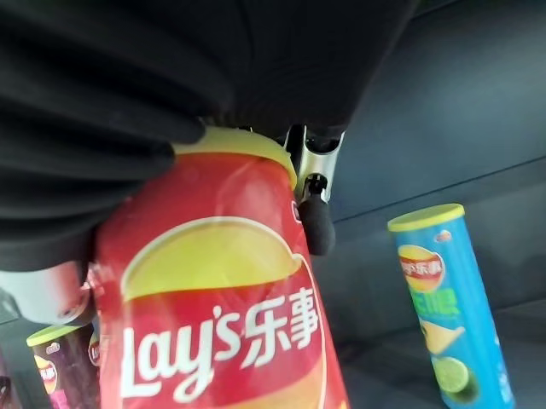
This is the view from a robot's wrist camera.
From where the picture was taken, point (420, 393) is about twenty-eight centimetres away.
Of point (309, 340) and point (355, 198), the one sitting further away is point (355, 198).
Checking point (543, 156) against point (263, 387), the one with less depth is point (263, 387).
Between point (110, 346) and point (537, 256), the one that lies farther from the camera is point (537, 256).
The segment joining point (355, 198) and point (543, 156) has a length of twenty-six centimetres.
